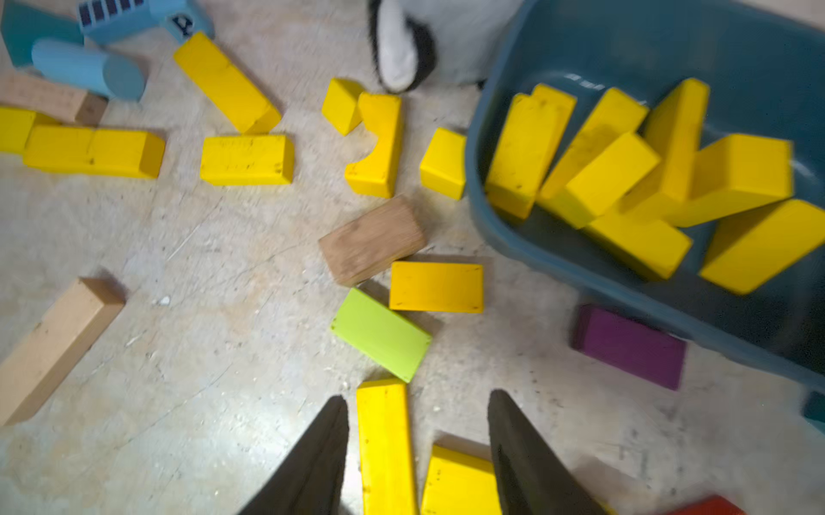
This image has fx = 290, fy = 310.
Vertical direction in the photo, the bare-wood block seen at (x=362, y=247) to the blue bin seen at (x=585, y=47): up.
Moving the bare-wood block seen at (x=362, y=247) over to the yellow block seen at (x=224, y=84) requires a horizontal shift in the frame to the left.
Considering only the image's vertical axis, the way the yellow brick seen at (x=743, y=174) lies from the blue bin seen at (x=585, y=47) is down.
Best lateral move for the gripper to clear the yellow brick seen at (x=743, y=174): left.
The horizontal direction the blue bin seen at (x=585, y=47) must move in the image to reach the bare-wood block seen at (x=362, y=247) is left.
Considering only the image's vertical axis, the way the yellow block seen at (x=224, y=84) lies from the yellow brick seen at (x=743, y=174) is up.
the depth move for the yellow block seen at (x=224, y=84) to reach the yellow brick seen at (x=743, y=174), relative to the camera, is closer
